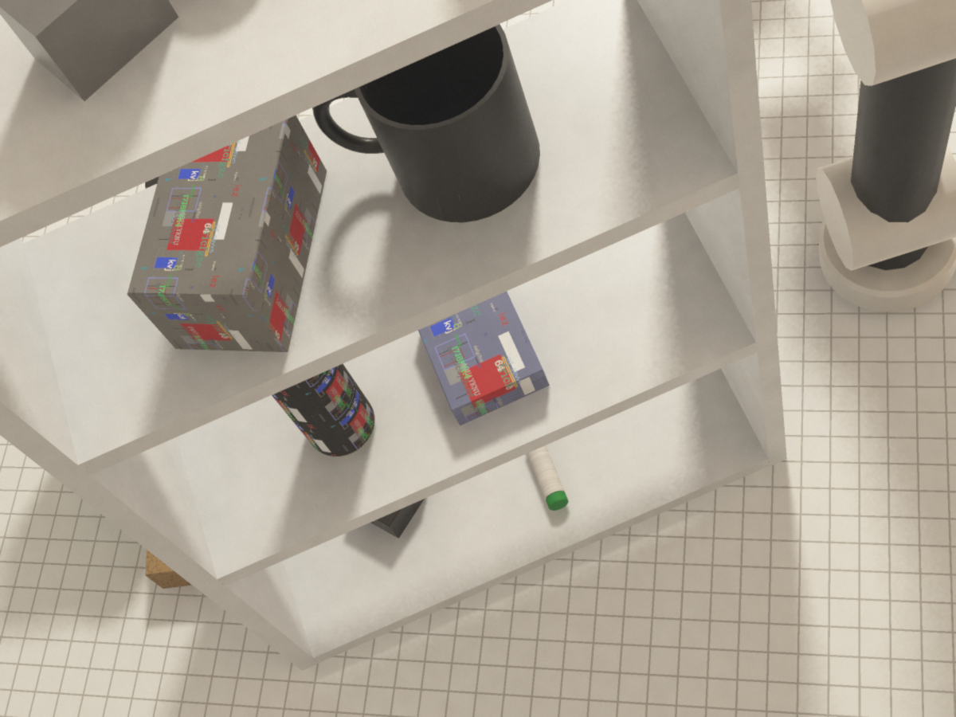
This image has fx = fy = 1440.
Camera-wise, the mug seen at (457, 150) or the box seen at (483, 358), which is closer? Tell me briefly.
The mug is nearer.
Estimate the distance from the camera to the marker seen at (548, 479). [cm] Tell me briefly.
The marker seen at (548, 479) sits about 124.7 centimetres away.
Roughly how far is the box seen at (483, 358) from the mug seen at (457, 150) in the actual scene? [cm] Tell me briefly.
Somewhere around 27.0 centimetres.
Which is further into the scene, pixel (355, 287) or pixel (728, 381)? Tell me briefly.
Pixel (728, 381) is deeper.
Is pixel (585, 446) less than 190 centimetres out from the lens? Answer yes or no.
Yes.
